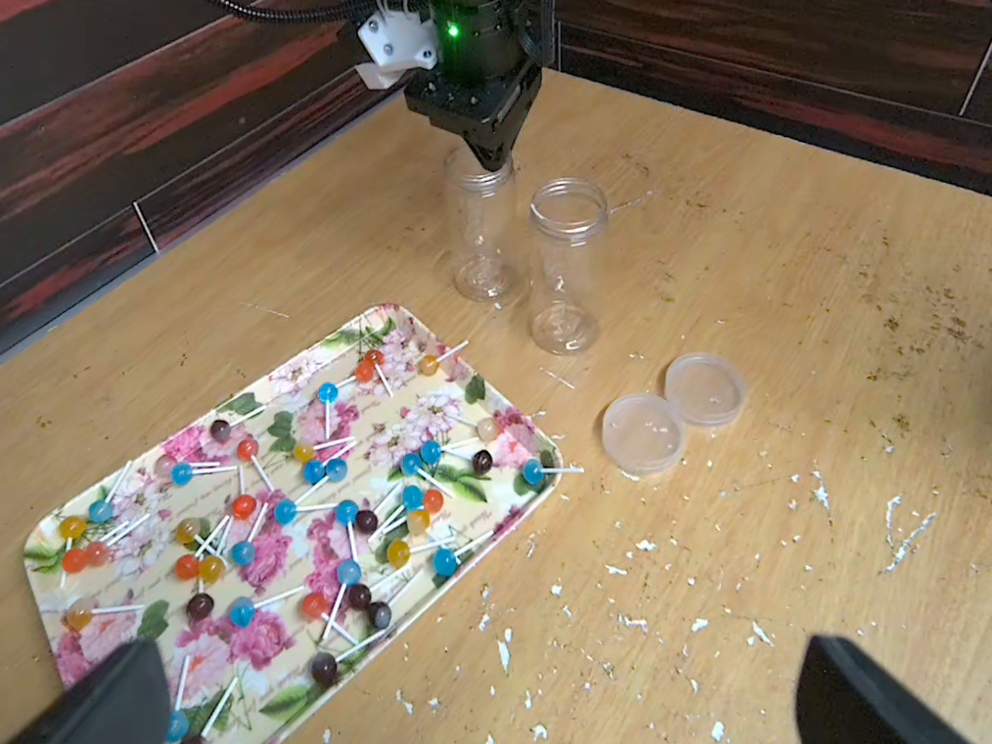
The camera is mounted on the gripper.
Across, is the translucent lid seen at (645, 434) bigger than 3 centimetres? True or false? True
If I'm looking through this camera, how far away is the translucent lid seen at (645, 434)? 45.0 centimetres
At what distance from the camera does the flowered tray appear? 40.9 centimetres
